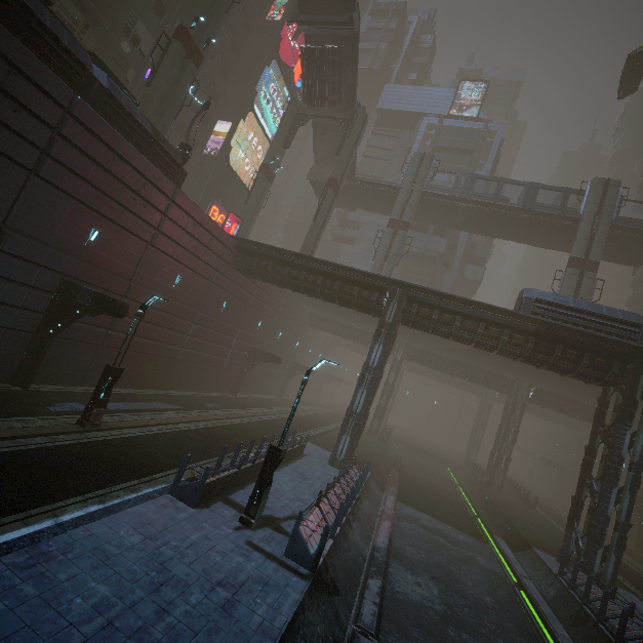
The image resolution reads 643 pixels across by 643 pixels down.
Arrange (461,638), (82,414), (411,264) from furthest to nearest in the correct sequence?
1. (411,264)
2. (82,414)
3. (461,638)

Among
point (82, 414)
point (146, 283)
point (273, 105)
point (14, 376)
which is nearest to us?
point (82, 414)

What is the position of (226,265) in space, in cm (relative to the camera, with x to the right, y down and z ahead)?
(-718, -423, 2465)

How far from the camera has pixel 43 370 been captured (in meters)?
15.2

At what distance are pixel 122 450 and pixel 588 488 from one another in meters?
23.1

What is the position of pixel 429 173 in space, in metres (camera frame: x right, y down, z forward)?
(11.22, -15.39, 34.27)

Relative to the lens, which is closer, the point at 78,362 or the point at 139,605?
the point at 139,605

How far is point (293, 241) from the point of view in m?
64.0

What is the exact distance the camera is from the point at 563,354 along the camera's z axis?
18038 mm

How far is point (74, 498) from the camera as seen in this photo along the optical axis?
8.34 m

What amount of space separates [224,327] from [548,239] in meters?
33.7

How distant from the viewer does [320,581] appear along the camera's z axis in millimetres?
9393

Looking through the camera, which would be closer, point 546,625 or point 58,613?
point 58,613

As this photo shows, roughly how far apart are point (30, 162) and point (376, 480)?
83.7 feet

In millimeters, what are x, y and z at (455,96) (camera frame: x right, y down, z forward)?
(21421, -35831, 52481)

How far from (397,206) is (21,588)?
3530cm

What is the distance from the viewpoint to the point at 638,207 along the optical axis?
51378 mm

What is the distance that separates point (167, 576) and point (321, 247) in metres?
61.5

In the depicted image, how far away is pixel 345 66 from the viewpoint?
1169 inches

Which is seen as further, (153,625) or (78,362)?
(78,362)

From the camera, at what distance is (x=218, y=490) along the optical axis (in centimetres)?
1119

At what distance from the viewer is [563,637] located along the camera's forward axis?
11473mm

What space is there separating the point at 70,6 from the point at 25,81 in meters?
16.8
